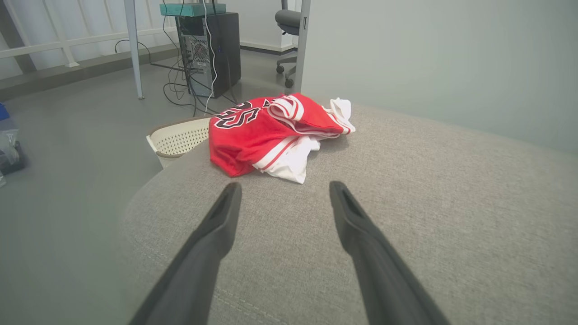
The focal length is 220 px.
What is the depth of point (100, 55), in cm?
160.6
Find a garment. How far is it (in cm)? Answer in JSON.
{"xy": [270, 131], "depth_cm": 28.4}
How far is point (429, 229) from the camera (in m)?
0.218
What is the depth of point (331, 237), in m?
0.215
